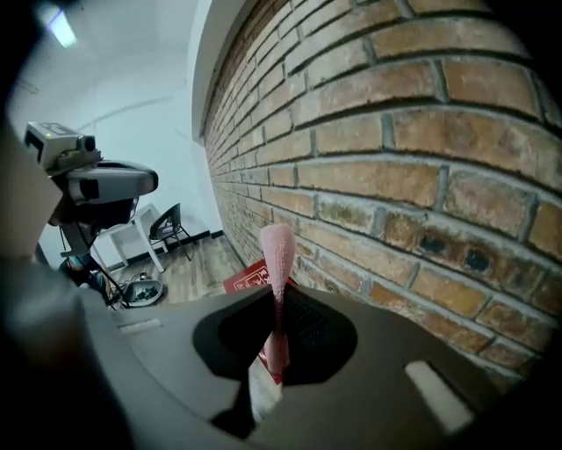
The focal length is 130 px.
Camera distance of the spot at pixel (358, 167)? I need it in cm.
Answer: 16.1 cm
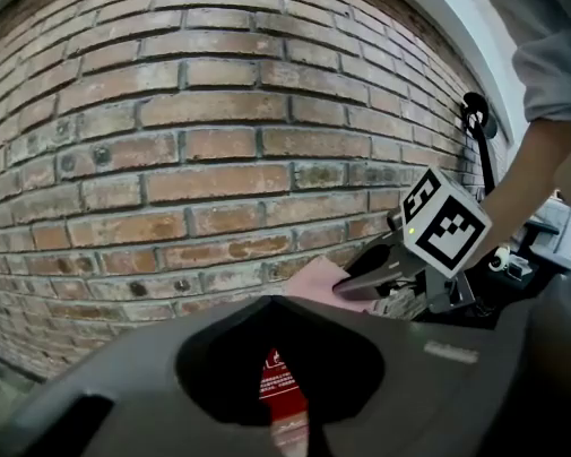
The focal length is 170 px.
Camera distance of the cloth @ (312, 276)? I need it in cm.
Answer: 23.1 cm
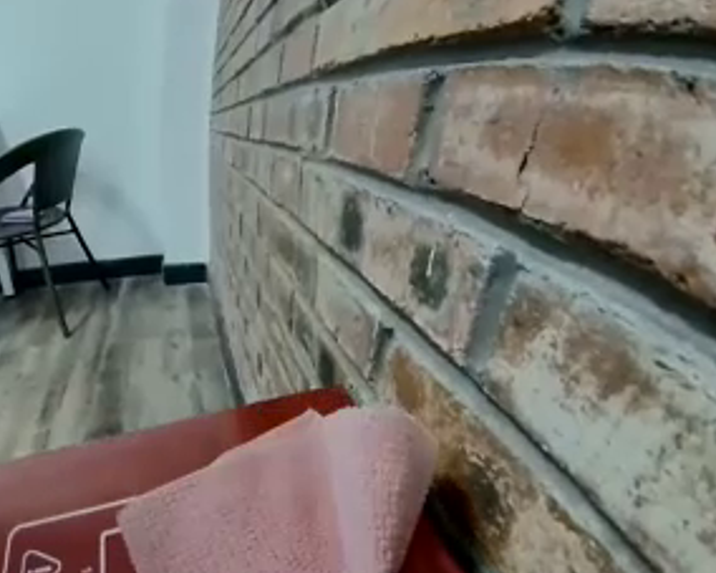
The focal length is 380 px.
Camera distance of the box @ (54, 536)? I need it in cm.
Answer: 9.8 cm
